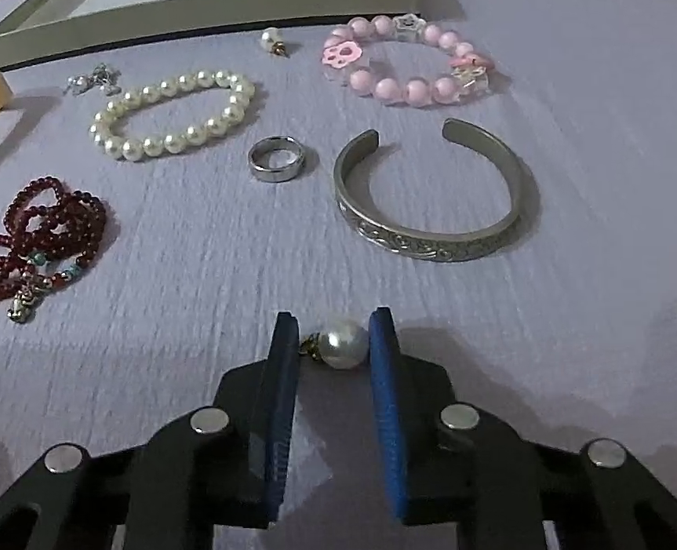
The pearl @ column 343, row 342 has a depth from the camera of 13 centimetres.
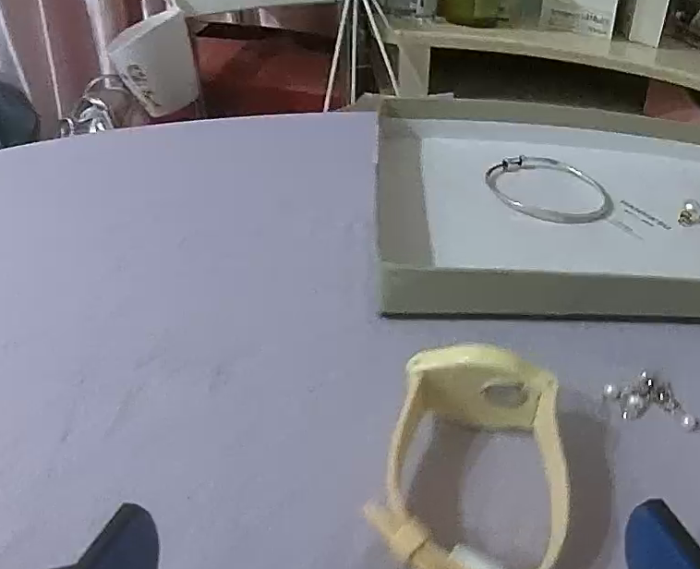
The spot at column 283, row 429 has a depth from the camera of 19 centimetres.
